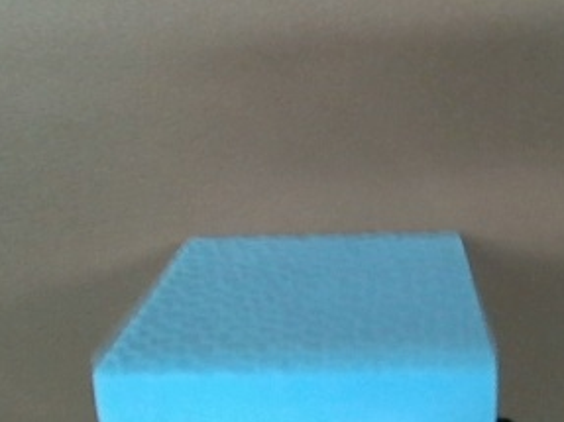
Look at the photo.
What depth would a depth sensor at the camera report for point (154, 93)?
0.159 m
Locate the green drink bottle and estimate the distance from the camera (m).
not in this picture
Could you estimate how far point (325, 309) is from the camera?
0.135 m
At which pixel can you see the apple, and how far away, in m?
apple not found
